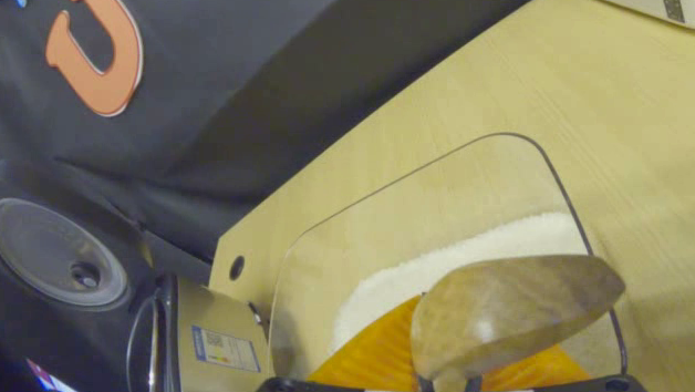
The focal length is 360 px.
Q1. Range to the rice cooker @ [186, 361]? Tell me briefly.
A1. Roughly 22.6 cm from the viewpoint.

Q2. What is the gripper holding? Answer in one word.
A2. Scoop

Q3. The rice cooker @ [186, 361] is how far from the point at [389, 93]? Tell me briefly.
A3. Straight line: 49.2 cm.

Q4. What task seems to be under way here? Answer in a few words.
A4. Scooping white grains, probably rice

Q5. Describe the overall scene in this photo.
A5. A gripper with orange fingers holds a brown, wood-look scoop over a clear container with white, grain-like contents, on a pale wooden table. To the left is what looks like a rice cooker with its dark lid open and a label on its body. A dark cloth with a large orange letter-like shape is behind the table.

